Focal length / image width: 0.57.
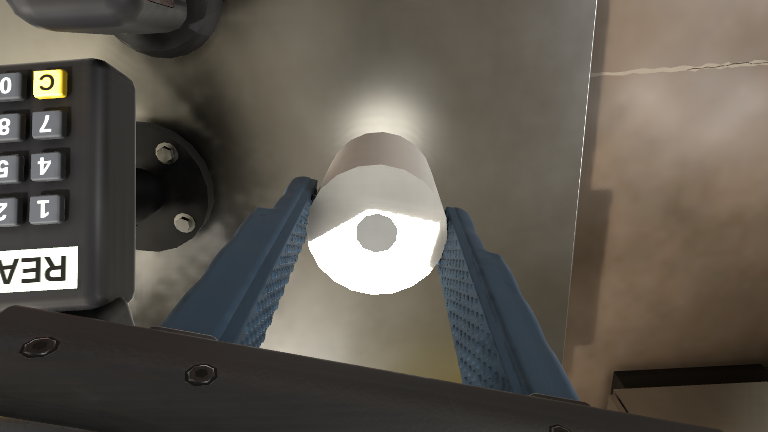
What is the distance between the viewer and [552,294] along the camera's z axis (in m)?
0.373

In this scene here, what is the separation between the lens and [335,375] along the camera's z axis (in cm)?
7.4

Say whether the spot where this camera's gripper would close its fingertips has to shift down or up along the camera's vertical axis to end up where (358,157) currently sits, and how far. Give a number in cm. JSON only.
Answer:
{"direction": "up", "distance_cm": 2.6}

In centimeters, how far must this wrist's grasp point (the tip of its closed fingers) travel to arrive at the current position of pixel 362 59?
14.6

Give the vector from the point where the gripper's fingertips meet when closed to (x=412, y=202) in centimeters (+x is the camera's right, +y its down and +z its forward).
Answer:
(1.5, -0.6, -2.5)

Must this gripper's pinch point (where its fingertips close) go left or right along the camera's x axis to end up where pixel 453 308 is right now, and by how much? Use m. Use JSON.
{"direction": "right", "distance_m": 0.028}

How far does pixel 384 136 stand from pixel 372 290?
0.082 m

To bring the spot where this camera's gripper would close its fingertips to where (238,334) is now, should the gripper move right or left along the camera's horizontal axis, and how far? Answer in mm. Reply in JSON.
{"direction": "left", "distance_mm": 28}

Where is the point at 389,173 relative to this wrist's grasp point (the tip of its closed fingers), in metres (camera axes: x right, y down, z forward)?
(0.005, -0.017, -0.030)

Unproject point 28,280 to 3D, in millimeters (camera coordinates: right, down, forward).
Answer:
(-170, 31, 212)

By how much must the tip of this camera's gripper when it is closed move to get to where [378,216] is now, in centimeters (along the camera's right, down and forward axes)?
(0.1, 0.0, -2.3)

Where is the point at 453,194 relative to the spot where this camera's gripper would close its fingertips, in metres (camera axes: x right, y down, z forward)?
(0.056, -0.017, 0.133)

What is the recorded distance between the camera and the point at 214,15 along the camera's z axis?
291 mm

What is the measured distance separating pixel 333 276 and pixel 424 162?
0.247 ft

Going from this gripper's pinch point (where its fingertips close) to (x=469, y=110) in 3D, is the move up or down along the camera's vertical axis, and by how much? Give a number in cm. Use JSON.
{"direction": "up", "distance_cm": 7.6}

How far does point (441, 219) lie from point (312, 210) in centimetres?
5.4

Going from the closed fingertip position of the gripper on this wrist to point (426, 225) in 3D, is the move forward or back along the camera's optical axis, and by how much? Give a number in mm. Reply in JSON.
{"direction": "back", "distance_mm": 22}

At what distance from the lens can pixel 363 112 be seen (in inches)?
12.54

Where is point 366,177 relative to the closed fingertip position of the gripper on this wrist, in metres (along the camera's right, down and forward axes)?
(-0.004, -0.016, -0.029)

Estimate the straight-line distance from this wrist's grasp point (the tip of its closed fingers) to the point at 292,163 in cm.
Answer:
14.6
